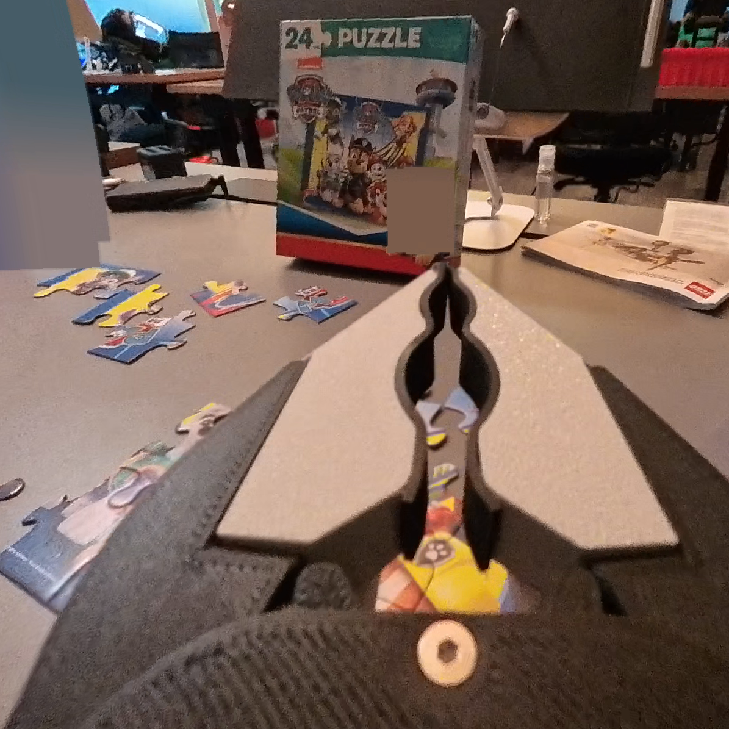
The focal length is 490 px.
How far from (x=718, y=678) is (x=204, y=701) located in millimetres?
50

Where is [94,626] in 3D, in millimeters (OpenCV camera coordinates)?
(-29, 29, 66)

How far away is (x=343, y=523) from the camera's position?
7.0 centimetres

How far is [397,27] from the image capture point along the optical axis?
0.380m

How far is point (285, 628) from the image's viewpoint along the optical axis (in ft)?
0.188

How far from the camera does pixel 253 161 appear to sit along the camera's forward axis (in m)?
2.670

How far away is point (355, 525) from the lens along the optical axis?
2.76 inches

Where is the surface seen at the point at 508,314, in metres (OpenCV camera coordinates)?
(0.033, -0.012, 0.105)

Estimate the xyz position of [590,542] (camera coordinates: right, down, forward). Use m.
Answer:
(0.030, 0.023, 0.062)

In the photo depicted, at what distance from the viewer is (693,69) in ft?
4.128

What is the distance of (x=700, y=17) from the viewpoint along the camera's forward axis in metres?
1.658

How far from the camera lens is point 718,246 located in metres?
0.449

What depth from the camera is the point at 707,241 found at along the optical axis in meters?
0.467
